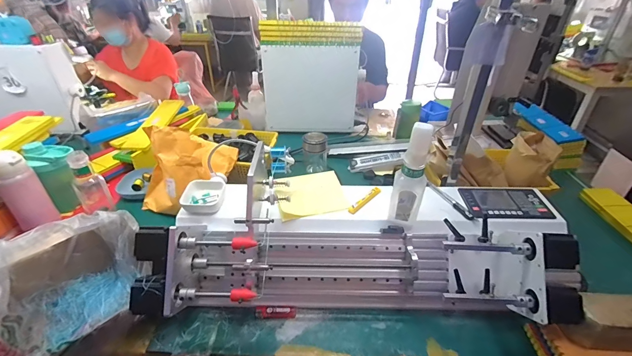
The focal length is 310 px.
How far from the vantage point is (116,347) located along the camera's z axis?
543 millimetres

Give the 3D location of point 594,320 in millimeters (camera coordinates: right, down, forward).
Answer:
(418, 213, 463)

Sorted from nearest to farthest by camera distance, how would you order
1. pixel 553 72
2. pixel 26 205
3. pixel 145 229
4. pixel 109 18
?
pixel 145 229 < pixel 26 205 < pixel 109 18 < pixel 553 72

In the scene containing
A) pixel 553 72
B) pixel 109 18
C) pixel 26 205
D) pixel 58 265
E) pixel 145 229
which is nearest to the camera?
pixel 145 229

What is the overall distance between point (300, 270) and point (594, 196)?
2.841 feet

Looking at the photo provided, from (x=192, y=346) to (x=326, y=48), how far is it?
929mm

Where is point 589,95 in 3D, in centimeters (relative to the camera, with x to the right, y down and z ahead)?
(169.7, -51.2, 191.7)

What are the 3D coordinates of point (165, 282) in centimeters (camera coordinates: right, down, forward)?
(-23.6, 16.4, 48.5)

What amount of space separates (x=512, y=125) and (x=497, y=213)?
1.912ft

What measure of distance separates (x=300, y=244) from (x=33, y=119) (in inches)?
33.51

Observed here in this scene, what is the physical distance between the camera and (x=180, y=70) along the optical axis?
170.3 centimetres

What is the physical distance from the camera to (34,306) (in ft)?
1.810

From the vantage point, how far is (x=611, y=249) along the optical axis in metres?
0.742

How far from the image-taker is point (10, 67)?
1.068m

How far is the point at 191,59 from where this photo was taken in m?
1.722

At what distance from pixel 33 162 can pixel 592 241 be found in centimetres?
138.8

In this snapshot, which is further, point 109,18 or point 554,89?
point 554,89

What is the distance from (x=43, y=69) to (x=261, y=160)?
101.7cm

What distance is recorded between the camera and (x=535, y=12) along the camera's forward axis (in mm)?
837

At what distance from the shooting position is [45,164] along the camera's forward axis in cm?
76.9

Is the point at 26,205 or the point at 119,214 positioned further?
the point at 26,205

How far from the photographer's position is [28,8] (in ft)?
6.430

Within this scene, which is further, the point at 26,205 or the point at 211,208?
the point at 26,205
